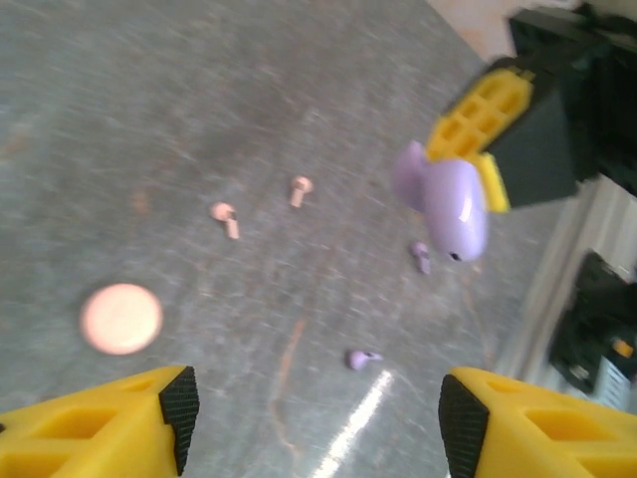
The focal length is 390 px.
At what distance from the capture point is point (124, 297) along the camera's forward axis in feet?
0.897

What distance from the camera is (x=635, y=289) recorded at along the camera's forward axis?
431 millimetres

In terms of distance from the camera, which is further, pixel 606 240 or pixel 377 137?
pixel 606 240

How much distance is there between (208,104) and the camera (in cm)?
38.2

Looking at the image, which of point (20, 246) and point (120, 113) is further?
point (120, 113)

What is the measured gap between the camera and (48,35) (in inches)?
13.43

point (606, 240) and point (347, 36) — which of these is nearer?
point (347, 36)

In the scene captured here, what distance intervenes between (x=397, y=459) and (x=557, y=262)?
0.348 metres

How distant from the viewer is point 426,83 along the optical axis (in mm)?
536

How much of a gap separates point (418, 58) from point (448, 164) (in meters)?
0.465

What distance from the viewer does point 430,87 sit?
536 mm

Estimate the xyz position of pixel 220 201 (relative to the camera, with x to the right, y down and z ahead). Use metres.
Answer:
(-0.083, -0.034, 0.351)

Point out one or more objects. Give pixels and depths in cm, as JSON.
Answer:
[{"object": "closed pink case", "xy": [120, 317], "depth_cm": 26.8}]

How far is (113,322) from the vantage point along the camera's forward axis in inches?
10.43

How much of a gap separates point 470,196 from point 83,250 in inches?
10.78

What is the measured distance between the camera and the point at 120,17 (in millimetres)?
377

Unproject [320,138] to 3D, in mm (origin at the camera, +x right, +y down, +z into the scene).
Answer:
(8, -109, 424)

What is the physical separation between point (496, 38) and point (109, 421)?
762 mm
